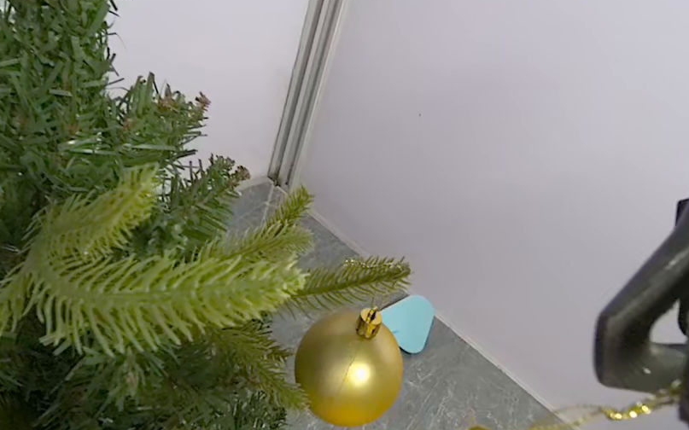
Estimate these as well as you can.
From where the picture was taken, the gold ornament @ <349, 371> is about 283mm away.
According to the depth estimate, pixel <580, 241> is 682mm from the camera.
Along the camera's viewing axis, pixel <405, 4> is 781mm out.
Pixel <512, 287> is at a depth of 748mm.
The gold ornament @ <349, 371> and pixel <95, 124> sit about 153mm from each other.
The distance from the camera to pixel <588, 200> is 670mm.
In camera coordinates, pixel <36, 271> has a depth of 182mm.
